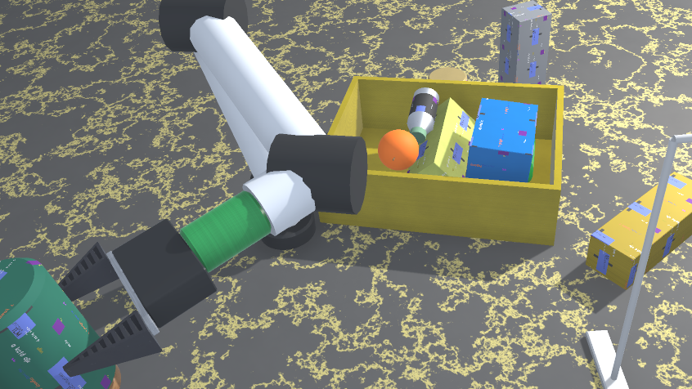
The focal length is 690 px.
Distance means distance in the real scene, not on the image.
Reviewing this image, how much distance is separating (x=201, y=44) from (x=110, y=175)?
69.5 centimetres

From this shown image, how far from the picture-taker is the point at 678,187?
1.106m

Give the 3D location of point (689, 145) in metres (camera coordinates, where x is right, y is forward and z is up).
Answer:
(0.643, 1.286, 0.091)

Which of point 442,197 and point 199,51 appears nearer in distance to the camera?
point 199,51

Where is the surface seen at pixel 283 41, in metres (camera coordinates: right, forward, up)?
(-0.160, 1.765, 0.393)

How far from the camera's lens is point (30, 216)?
1.321 m

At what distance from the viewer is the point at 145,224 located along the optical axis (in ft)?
4.170

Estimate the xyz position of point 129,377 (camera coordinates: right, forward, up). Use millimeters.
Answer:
(-316, 1013, -267)

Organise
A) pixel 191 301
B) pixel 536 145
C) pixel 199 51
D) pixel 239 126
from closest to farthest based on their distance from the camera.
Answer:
pixel 191 301, pixel 199 51, pixel 239 126, pixel 536 145

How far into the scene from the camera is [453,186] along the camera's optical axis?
109.8cm

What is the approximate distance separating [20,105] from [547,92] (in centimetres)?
120.9

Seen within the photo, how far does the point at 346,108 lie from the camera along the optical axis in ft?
4.233

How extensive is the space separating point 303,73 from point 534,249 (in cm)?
75.0

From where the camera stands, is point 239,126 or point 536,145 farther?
point 536,145

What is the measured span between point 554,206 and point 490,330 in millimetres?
223

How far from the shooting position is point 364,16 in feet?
5.989

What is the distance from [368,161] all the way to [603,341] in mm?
562

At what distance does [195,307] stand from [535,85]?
0.726m

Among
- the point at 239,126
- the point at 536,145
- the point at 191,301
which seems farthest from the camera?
the point at 536,145

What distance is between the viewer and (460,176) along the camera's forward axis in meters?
1.194

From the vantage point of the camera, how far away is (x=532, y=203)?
1081 millimetres

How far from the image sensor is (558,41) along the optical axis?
1.628 m
